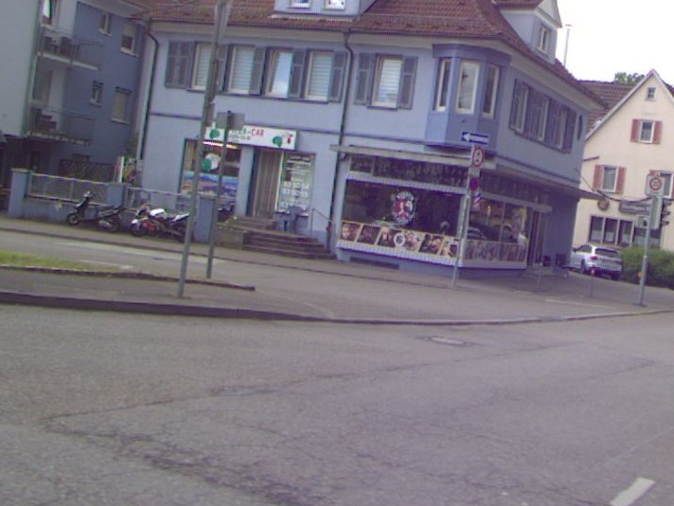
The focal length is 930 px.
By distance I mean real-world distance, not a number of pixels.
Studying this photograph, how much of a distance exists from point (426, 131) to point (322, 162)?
12.7 feet

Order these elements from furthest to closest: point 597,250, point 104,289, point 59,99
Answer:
1. point 597,250
2. point 59,99
3. point 104,289

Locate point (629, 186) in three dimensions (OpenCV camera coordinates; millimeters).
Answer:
(15428, -3376, 47507)

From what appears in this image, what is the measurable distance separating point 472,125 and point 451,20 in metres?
3.73

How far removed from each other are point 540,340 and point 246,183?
19.6 meters

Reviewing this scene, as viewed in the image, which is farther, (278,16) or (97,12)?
(97,12)

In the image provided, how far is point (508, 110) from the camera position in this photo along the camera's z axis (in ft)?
99.5

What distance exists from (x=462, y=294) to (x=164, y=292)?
1212 centimetres

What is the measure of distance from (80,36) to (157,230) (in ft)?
45.7

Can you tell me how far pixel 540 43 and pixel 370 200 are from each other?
325 inches

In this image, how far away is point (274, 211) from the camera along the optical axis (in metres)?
33.9

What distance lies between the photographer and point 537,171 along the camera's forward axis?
3313cm

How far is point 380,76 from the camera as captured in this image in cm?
3056

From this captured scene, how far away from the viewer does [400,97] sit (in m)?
29.8

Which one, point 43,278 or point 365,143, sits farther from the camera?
point 365,143

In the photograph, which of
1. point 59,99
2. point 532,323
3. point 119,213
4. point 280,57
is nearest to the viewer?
point 532,323

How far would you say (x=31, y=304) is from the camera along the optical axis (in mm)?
11721

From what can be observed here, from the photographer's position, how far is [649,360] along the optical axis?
46.0 ft

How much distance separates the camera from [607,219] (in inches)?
1891

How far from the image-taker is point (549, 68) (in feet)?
106

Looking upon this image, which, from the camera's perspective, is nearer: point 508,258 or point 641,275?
point 508,258

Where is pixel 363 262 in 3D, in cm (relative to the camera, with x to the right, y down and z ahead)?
(92, 28, 3056)

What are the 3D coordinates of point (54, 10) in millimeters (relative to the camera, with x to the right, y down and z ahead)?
(-10826, -9196, 39014)
